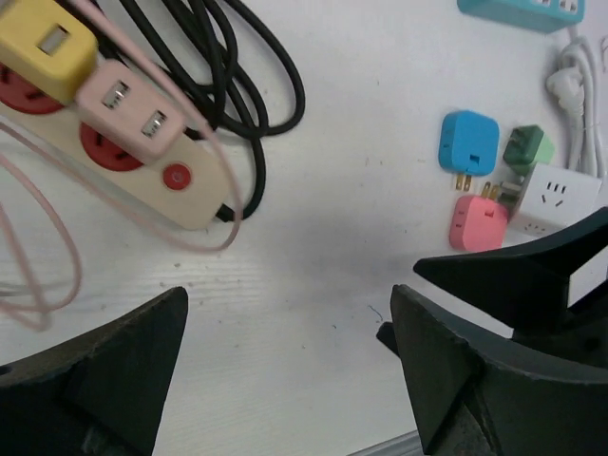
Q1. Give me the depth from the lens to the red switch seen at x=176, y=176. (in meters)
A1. That's 0.207 meters.

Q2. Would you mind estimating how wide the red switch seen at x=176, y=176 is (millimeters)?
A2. Just about 15 millimeters.

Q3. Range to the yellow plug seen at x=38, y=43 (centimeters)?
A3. 13.7 centimeters or so.

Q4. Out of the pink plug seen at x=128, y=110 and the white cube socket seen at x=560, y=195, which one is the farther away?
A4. the white cube socket

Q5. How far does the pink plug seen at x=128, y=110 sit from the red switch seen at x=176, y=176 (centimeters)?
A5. Just about 5.7 centimeters.

